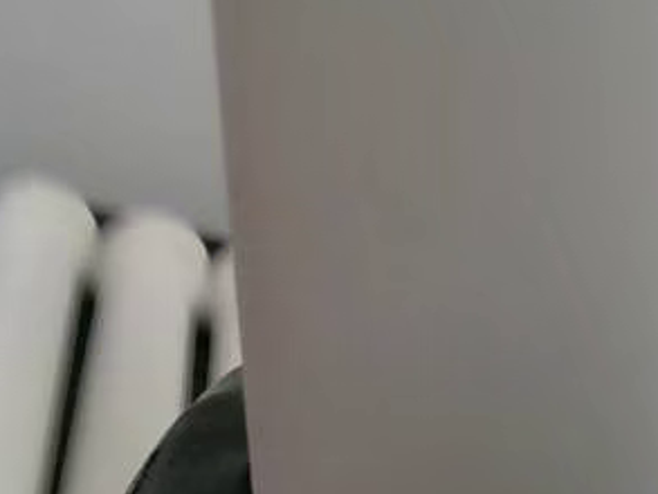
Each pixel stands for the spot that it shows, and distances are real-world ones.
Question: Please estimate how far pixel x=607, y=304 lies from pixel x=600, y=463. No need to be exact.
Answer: roughly 10 millimeters

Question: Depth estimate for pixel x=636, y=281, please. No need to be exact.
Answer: Estimated at 53 millimeters.

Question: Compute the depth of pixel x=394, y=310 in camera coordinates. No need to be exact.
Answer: Estimated at 54 millimeters.

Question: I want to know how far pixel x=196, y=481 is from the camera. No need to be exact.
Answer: Estimated at 63 millimeters.

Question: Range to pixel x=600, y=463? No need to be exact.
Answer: Looks like 53 millimeters.

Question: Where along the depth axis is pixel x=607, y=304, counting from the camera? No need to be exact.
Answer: Somewhere near 53 millimeters.

